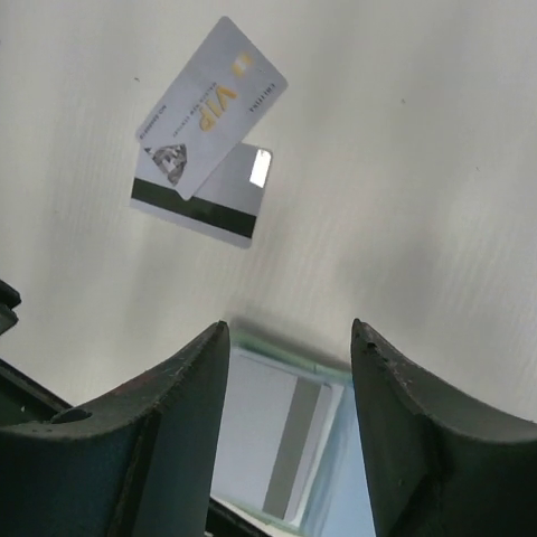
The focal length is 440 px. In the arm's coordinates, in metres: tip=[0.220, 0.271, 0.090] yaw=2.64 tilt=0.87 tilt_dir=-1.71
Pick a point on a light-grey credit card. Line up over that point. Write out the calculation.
Light-grey credit card: at (227, 86)
Spot straight below the gripper: (351, 302)
Gap right in the picture ≈ -0.067 m
Gap up in the picture ≈ 0.112 m
Picture right, in the arm's axes = (cos(yaw), sin(yaw)) = (cos(2.64), sin(2.64)) = (-0.877, 0.481)
Picture up, in the arm's axes = (-sin(yaw), cos(yaw)) = (-0.481, -0.877)
Move = gap right × picture right + gap up × picture up = -0.067 × (-0.877, 0.481) + 0.112 × (-0.481, -0.877) = (0.005, -0.130) m
New position = tip + move = (0.220, 0.271) + (0.005, -0.130) = (0.225, 0.141) m
Length of the move = √(0.005² + (-0.130)²) = 0.130 m
Lined up before moving (within 0.02 m)? 0.130 ≥ 0.02, so no
